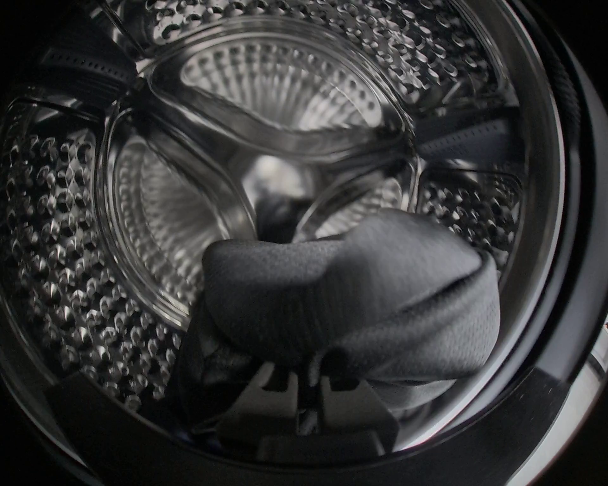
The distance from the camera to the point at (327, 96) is 17.9 centimetres.
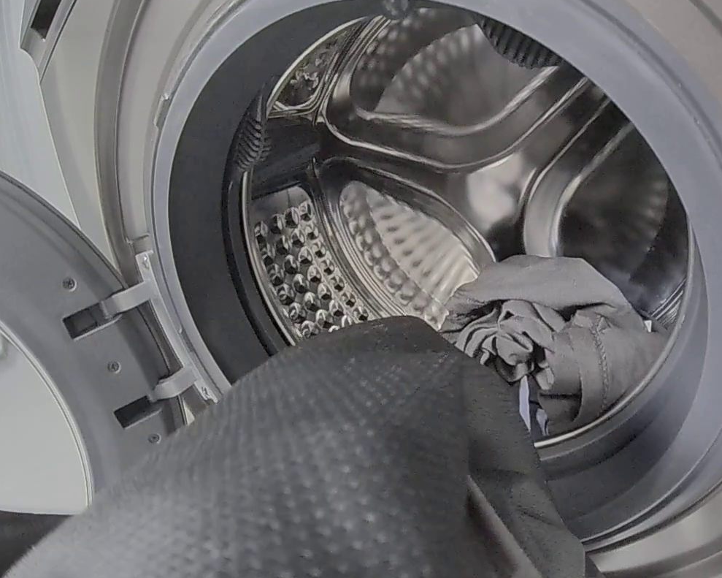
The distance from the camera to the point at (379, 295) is 53.7 centimetres.
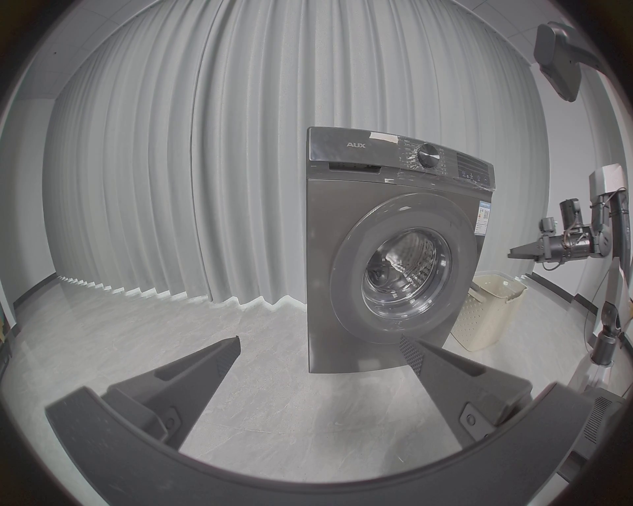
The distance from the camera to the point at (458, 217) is 40.6 centimetres.
